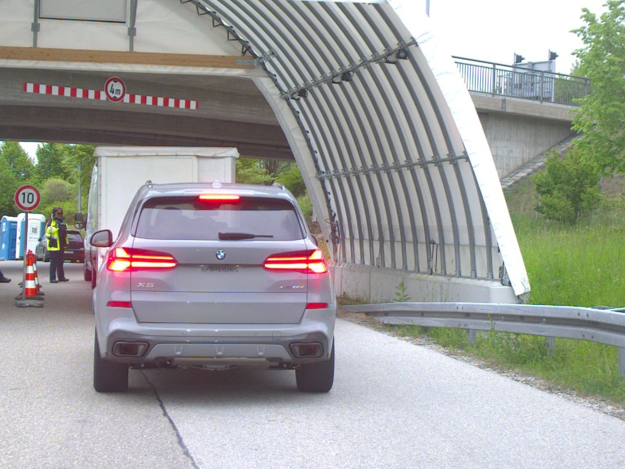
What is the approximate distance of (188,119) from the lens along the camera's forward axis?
163 feet

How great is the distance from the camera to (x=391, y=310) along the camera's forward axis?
21.0 m

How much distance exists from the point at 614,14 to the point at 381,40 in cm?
976

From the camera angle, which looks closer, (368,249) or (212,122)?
(368,249)

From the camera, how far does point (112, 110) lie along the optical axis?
157ft

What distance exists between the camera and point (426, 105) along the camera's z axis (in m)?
22.2

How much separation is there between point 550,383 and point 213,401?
361 centimetres

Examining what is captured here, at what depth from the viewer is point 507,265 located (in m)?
21.0

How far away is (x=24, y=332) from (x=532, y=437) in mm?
9258

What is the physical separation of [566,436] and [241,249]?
111 inches

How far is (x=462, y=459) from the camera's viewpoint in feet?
29.7

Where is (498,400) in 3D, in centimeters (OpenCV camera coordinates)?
(152, 136, 1190)

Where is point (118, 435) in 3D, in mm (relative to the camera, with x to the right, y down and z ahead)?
(-1306, 1346, 9739)

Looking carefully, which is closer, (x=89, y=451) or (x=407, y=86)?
(x=89, y=451)

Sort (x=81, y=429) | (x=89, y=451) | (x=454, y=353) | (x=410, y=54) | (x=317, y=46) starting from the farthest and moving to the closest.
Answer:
(x=317, y=46) > (x=410, y=54) > (x=454, y=353) > (x=81, y=429) > (x=89, y=451)

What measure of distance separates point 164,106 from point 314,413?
32864 mm

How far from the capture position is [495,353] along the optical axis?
1586cm

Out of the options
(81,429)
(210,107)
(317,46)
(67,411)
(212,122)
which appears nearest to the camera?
(81,429)

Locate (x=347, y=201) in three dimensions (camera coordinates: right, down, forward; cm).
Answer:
(71, -66, 2914)

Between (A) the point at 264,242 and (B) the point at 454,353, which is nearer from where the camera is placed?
(A) the point at 264,242

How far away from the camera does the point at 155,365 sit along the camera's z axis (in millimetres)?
11608

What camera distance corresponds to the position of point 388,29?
21.8 metres

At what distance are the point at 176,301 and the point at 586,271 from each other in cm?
1093
